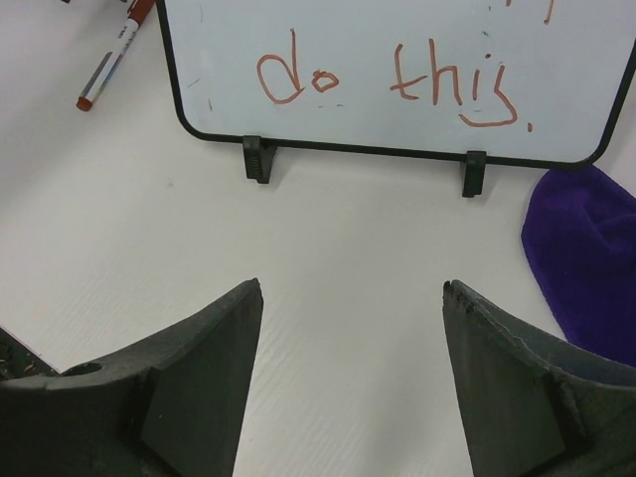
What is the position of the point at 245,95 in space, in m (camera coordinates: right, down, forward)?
(-0.049, -0.098, 0.301)

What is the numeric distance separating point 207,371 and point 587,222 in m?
0.260

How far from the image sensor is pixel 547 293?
0.890ft

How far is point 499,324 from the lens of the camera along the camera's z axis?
0.097 m

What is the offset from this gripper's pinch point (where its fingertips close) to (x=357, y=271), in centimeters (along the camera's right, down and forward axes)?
(1.6, 0.6, 14.6)

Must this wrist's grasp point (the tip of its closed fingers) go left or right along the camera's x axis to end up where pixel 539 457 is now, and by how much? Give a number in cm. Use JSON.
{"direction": "right", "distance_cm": 2.6}

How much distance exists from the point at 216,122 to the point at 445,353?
8.84 inches

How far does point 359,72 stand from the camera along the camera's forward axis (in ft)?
0.903

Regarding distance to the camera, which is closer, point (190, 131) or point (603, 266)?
point (603, 266)

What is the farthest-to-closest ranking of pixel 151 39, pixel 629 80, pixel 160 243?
pixel 151 39
pixel 160 243
pixel 629 80

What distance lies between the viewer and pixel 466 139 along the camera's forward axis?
282 mm

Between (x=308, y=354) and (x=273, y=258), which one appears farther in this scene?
(x=273, y=258)

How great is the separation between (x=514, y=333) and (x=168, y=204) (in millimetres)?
288

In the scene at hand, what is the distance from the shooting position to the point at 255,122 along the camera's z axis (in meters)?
0.309

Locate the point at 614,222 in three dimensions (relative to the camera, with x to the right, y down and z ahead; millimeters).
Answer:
(195, -11, 265)

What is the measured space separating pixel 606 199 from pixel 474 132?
0.107m

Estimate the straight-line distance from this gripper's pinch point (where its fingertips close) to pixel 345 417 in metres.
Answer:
0.142

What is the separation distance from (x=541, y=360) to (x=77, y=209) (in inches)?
13.57

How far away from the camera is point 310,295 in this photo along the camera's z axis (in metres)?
0.291

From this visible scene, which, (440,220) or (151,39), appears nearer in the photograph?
(440,220)

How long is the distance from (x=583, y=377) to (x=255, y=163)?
0.270 meters

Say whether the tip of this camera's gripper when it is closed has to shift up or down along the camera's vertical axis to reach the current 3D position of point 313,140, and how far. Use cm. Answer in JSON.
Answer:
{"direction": "up", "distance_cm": 8.7}

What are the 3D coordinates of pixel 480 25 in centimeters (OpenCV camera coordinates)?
(9.6, -12.6, 24.6)

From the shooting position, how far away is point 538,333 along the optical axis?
92 millimetres

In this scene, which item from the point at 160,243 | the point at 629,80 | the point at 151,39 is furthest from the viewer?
the point at 151,39

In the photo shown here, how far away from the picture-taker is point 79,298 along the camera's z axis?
308mm

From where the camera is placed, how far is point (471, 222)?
300 mm
